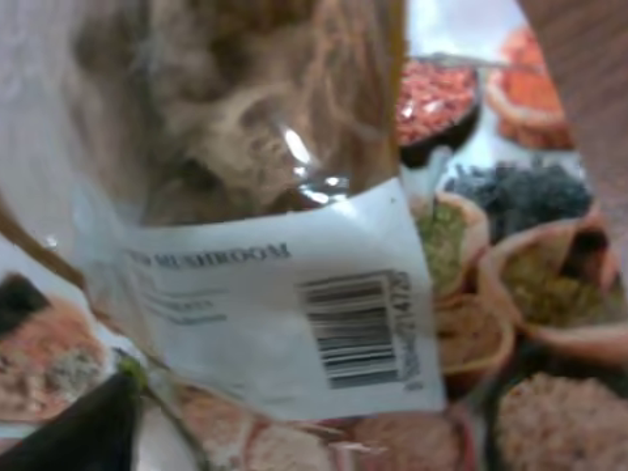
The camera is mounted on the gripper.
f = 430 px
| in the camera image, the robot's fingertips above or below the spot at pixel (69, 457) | above |
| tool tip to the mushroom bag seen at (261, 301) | 44 millimeters |
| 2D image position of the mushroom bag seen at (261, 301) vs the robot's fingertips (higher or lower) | higher |
